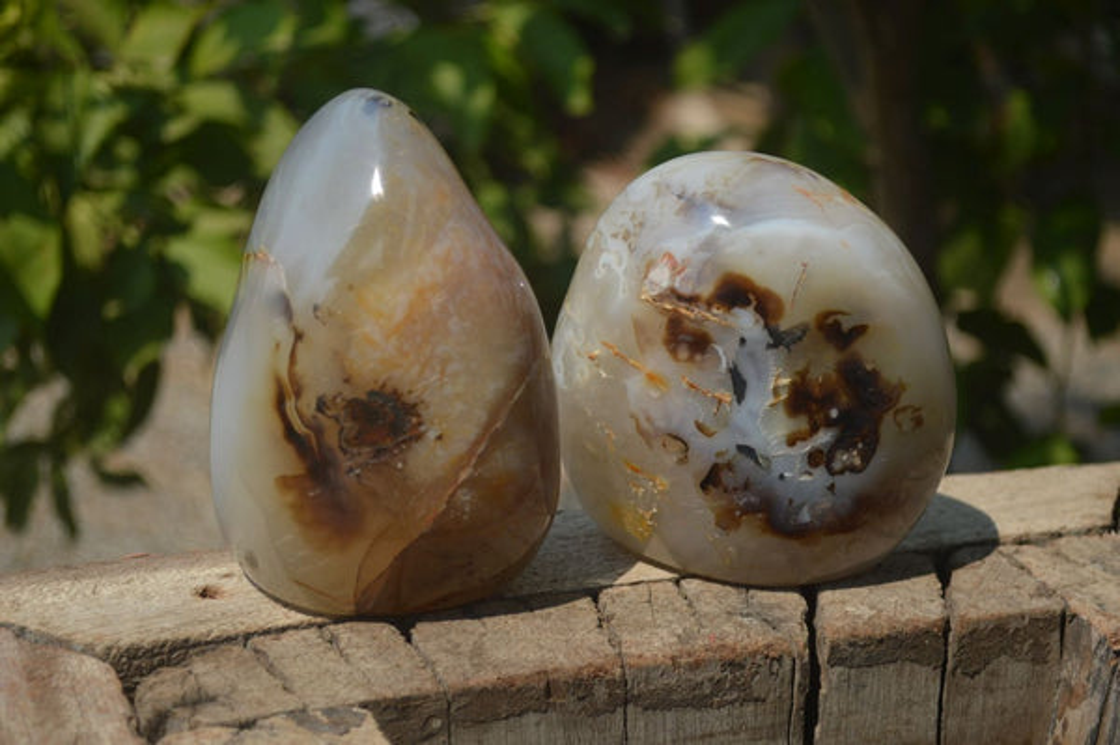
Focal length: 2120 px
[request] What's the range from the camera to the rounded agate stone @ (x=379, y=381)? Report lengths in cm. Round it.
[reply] 45
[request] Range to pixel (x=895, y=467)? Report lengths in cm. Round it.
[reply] 48
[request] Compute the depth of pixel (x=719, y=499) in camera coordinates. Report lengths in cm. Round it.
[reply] 48
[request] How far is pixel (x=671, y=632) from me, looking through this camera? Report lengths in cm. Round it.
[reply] 48
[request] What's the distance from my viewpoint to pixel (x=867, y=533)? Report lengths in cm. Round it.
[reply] 49
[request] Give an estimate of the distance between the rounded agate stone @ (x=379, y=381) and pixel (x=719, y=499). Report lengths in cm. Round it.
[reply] 8
